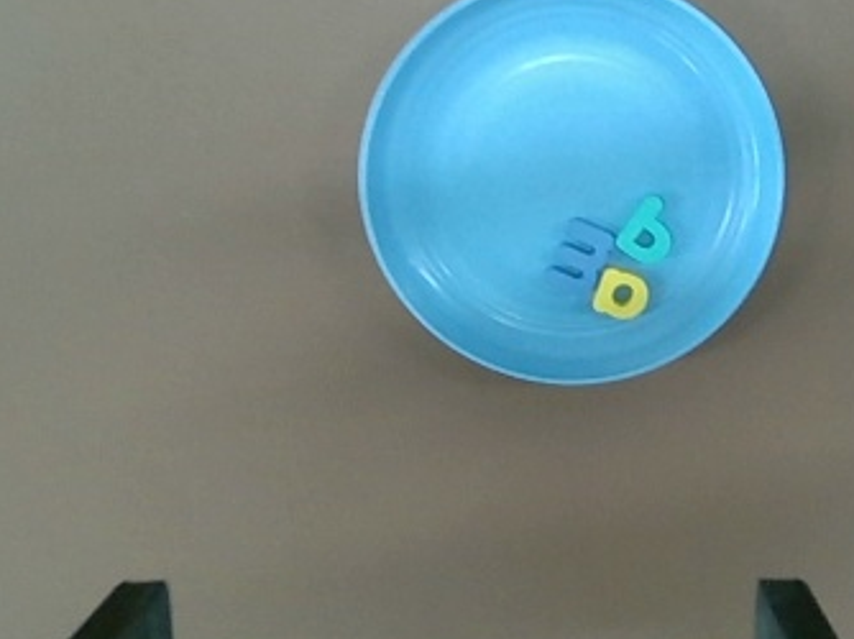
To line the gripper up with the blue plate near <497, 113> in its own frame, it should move 6 mm to the left and 89 mm up.
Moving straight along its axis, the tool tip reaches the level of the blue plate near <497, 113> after 321 mm.
